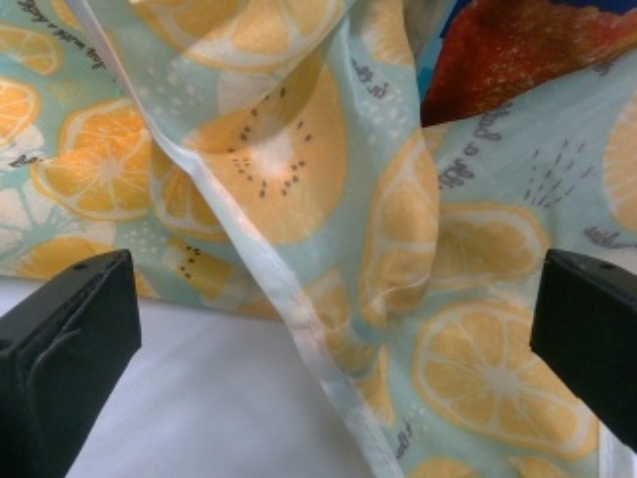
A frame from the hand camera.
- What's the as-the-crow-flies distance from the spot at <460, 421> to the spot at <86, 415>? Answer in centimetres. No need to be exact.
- 10 centimetres
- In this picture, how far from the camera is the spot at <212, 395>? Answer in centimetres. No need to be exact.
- 14 centimetres
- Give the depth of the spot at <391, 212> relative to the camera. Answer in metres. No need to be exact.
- 0.07 metres
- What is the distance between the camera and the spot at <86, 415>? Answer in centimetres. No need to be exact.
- 7 centimetres
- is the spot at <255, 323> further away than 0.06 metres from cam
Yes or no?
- Yes
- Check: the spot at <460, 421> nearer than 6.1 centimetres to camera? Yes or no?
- No
